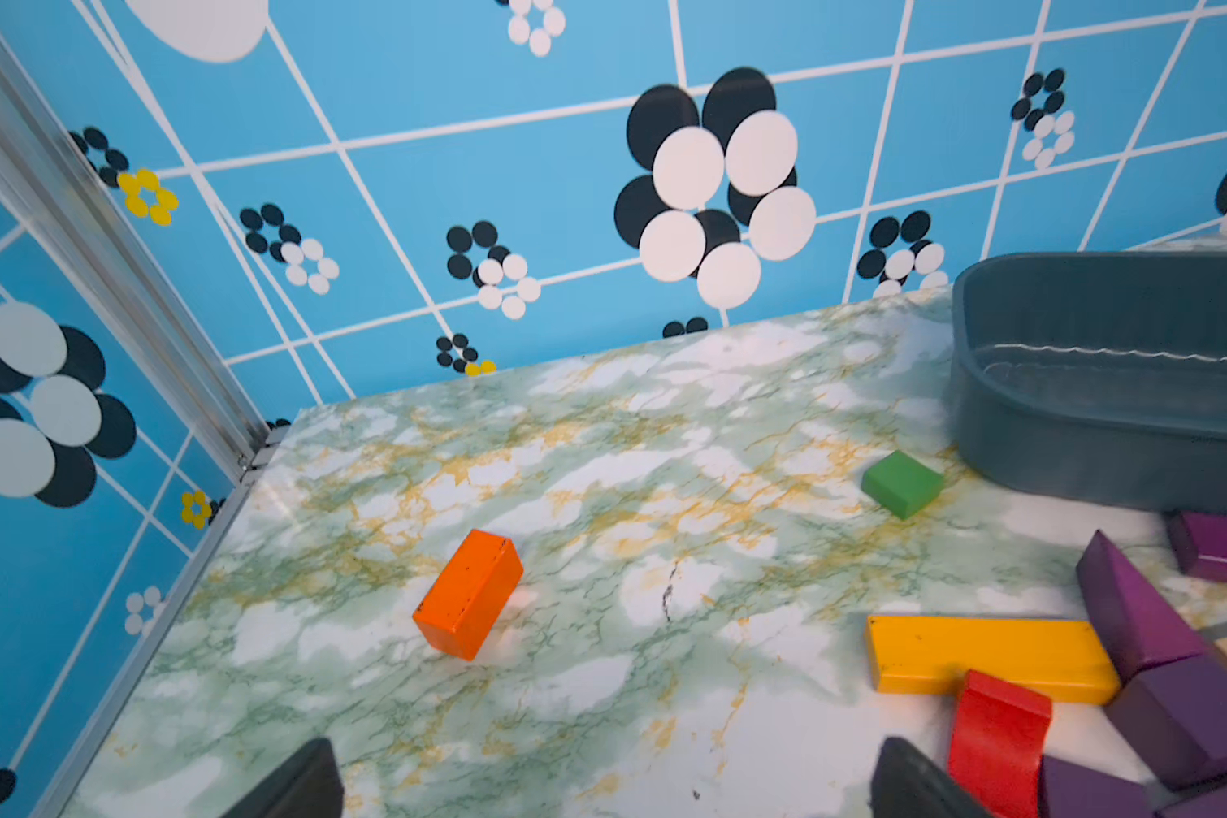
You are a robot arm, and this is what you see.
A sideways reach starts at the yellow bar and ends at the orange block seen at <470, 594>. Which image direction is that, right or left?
left
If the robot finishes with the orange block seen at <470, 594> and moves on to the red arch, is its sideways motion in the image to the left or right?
right
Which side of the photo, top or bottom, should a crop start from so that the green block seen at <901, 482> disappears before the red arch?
top
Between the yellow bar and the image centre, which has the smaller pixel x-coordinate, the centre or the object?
the centre
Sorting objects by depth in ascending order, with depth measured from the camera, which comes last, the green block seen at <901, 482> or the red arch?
the green block
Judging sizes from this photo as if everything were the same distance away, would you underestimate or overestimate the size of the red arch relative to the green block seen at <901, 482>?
overestimate
